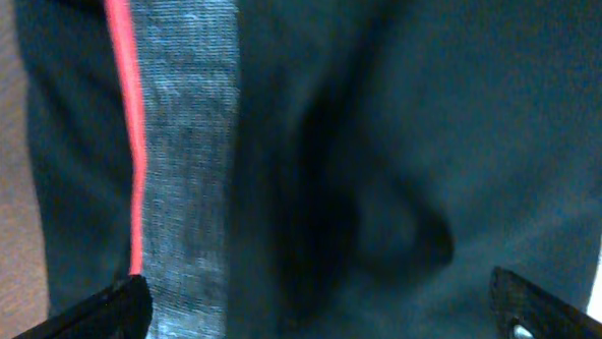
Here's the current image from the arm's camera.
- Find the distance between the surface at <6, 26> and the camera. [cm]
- It's roughly 14.7cm from the lens.
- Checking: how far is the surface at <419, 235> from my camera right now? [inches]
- Roughly 5.3in.
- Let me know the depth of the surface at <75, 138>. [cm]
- About 14.5cm.
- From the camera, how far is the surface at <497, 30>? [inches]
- I'd say 4.7in.
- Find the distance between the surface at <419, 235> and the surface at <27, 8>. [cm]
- About 18.8cm, straight-line.
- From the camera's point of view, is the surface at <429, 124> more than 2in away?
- yes
